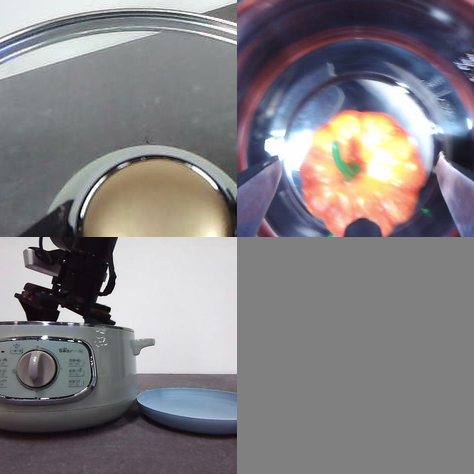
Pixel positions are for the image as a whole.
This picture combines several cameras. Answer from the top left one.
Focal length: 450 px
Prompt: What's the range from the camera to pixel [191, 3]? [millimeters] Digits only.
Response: 810

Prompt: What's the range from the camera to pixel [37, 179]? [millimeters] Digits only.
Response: 677

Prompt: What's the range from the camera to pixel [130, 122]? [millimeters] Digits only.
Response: 704

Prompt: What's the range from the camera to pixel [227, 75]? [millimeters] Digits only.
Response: 710

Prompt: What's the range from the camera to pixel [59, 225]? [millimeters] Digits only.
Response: 111

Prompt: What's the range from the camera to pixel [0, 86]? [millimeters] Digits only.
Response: 895

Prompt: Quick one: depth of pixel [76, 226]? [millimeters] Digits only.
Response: 114

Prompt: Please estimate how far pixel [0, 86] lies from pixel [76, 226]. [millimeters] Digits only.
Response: 815

